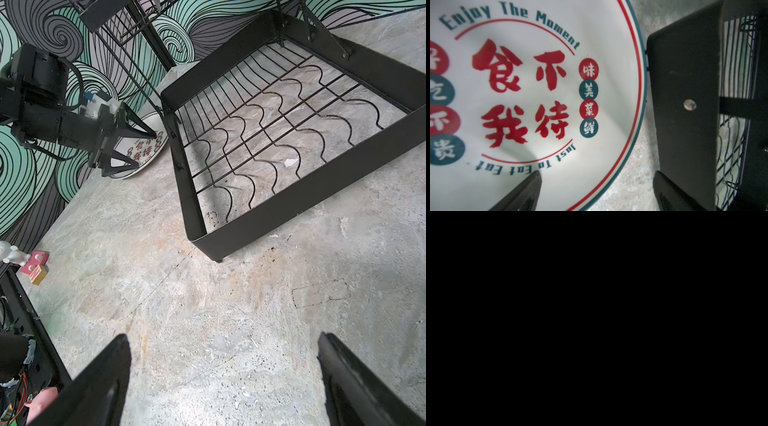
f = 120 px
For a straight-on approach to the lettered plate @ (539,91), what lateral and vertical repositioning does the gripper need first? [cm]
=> Lining the jaws up with the lettered plate @ (539,91) requires a translation of 4.2 cm to the left and 5.8 cm up.
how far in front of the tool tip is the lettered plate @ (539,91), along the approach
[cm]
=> Moving straight along its axis, the tool tip reaches the level of the lettered plate @ (539,91) after 2.5 cm.
